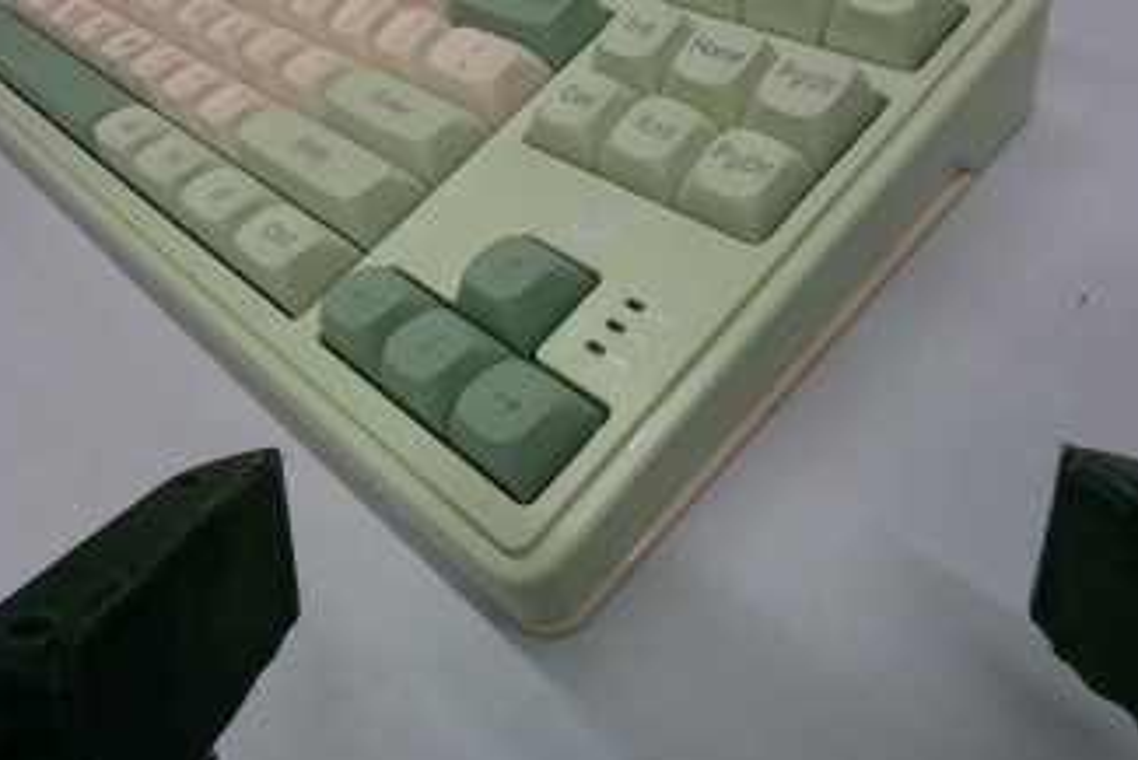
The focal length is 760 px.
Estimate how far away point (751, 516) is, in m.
0.13
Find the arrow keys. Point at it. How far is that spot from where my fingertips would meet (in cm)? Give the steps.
Where the fingertips would meet: pixel (650, 464), depth ≈ 11.2 cm
Arrow keys: pixel (463, 344), depth ≈ 12.1 cm
Ahead = object depth − fingertip depth = 12.1 − 11.2 = 0.9 cm
Right of the fingertips ≈ -2.9 cm
Down from the fingertips ≈ -1.8 cm
Total distance = √(ahead² + right² + down²) = √(0.9² + (-2.9)² + (-1.8)²) = 3.5 cm
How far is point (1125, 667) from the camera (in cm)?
7.4
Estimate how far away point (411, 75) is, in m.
0.17
